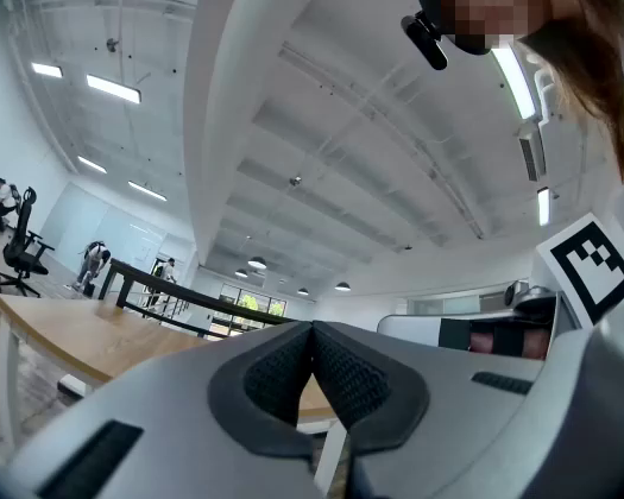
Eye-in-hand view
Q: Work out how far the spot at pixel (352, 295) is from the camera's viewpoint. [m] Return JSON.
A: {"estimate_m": 6.51}
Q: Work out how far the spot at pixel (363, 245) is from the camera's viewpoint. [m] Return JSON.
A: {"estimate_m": 5.64}
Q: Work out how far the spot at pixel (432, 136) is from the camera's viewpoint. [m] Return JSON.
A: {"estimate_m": 2.07}
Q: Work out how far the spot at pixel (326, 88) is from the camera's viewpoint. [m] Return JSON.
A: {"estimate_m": 1.67}
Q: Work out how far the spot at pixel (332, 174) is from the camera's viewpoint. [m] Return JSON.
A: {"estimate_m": 3.34}
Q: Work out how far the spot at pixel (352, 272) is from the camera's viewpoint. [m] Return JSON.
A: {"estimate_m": 6.76}
